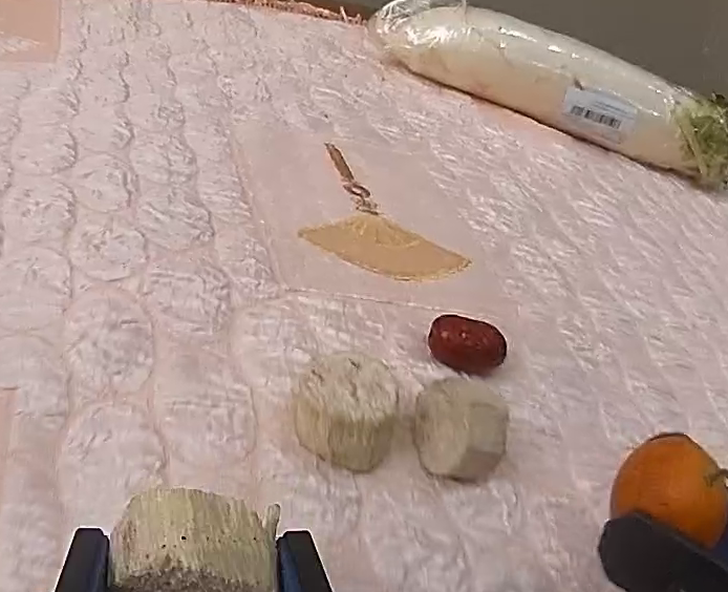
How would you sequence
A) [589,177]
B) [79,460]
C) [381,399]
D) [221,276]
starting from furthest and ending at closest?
[589,177], [221,276], [381,399], [79,460]

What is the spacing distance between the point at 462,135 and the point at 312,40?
143mm

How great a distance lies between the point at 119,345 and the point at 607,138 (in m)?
0.400

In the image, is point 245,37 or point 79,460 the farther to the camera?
point 245,37

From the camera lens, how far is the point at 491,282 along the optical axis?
28.4 cm

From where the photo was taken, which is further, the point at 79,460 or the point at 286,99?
the point at 286,99

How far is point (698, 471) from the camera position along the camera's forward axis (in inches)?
5.61

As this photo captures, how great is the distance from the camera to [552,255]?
0.322 m

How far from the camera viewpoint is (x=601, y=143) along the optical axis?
46.6 centimetres

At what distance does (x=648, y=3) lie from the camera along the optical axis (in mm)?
759

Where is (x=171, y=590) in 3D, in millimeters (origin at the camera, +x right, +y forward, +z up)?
(-31, 97, -49)

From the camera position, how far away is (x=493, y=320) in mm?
263

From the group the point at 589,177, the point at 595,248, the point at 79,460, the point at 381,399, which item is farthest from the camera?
the point at 589,177

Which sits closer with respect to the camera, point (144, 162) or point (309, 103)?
point (144, 162)

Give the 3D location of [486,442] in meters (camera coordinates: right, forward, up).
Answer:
(0.037, 0.183, -0.041)

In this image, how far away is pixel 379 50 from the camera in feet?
1.554

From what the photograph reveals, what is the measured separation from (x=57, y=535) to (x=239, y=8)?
0.446 m

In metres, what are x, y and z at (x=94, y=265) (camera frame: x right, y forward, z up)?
(-0.093, 0.213, 0.012)

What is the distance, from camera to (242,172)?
0.288 meters

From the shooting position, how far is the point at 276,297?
0.758 feet

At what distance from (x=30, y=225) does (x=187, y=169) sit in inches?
3.09

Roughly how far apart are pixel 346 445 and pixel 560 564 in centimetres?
7.9

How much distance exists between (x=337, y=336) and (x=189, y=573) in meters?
0.134
